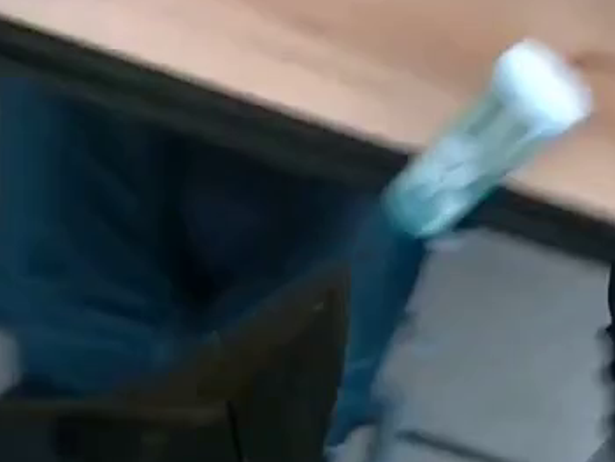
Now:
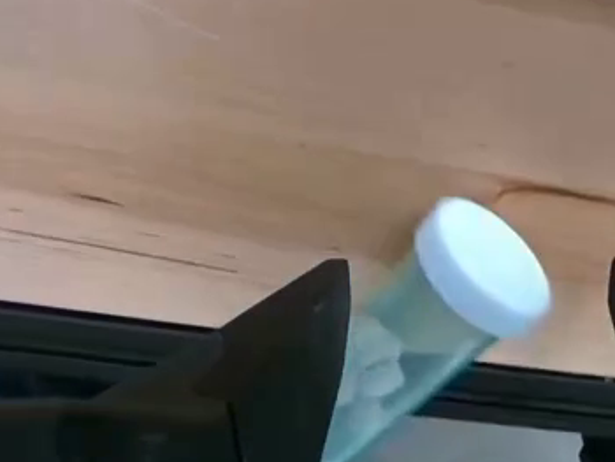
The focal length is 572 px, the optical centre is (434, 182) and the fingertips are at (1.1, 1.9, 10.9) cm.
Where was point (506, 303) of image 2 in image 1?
[552, 116]
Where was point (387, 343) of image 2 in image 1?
[474, 151]
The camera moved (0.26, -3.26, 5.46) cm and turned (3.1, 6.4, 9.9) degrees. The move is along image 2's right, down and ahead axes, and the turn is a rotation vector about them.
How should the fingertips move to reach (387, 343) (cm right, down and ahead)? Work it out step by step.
Same point in image 1: (474, 151)
Lens distortion: small
Without the rotation = (474, 151) rotated by (-3.1, -6.4, -9.9) degrees = (407, 181)
Shift in y = 181 − 343 = -162 px
Pixels from centre = 181 − 182 = -1 px
Depth = (focal length × move down − pixels from centre × move ahead) ÷ shift = (572 × (-3.26) − (-1) × 5.46) ÷ (-162) = (-1864.72 − (-5.46)) ÷ (-162) = -1859.26 ÷ (-162) = 11.5 cm
Right of the camera = (x − centre x) × depth ÷ focal length = (387 − 434) × 11.5 ÷ 572 = -0.9 cm
Down from the camera = (y − centre y) × depth ÷ focal length = (343 − 182) × 11.5 ÷ 572 = 3.2 cm
Offset = (right, down, depth) − fingertips = (-0.9, 3.2, 11.5) − (1.1, 1.9, 10.9) = (-2.0, 1.3, 0.6) cm
Between the fingers? maybe
